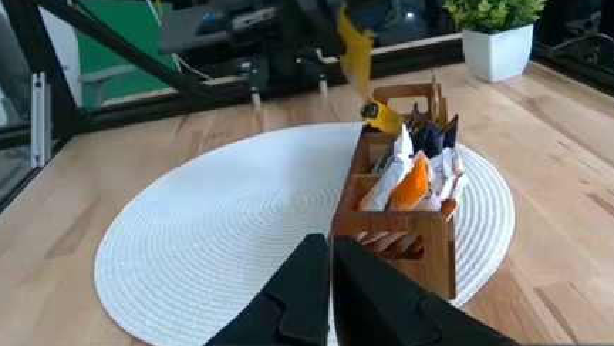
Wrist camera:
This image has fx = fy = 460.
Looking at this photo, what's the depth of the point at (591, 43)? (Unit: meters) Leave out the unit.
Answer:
0.631
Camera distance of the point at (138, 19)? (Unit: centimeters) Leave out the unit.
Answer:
324.1
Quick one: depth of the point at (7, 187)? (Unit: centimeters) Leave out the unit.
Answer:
58.4
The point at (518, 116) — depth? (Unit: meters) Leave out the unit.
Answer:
0.534
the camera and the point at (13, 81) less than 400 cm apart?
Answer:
yes
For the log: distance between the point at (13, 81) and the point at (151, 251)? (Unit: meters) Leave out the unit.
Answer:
1.818
